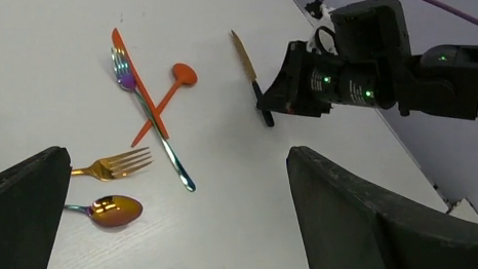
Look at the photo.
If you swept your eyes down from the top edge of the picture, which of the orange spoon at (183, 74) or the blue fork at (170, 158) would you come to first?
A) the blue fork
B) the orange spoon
B)
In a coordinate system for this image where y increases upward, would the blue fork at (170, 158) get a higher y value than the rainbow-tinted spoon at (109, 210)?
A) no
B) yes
B)
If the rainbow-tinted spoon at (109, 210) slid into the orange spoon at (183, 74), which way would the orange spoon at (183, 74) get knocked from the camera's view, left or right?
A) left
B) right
B)
